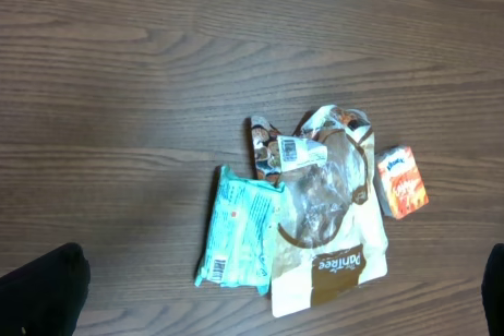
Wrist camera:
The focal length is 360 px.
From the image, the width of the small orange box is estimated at six centimetres.
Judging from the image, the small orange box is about eight centimetres long.
